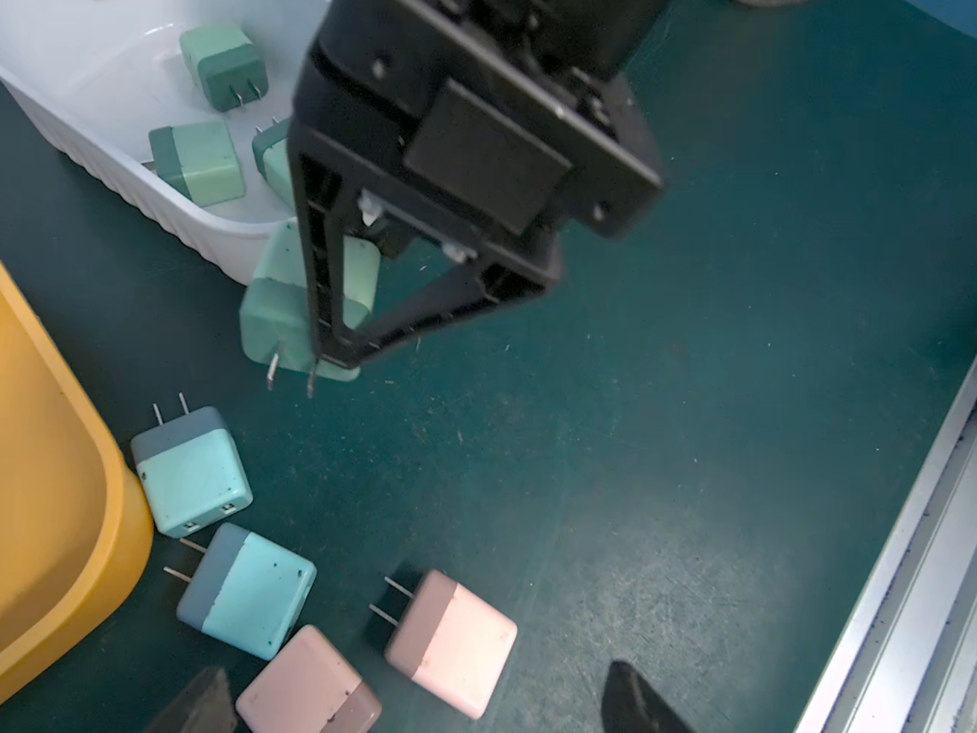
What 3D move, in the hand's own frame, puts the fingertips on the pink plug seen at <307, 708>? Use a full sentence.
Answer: The displacement from the fingertips to the pink plug seen at <307, 708> in the end-effector frame is 42 mm left, 105 mm down and 57 mm forward.
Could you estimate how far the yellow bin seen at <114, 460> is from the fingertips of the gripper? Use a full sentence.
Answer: The straight-line distance between the gripper tips and the yellow bin seen at <114, 460> is 140 mm.
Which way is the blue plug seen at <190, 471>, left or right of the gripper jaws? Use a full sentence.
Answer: Compared with the jaws, the blue plug seen at <190, 471> is off to the left.
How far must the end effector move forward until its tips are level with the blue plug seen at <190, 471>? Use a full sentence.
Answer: The forward offset of the blue plug seen at <190, 471> from the gripper's fingertips along the gripper's pointing direction is 117 mm.
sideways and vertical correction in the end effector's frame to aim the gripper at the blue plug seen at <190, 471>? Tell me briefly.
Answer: Go 100 mm left and 45 mm down.
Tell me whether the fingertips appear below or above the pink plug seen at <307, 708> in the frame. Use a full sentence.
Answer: In the frame, the fingertips are above the pink plug seen at <307, 708>.
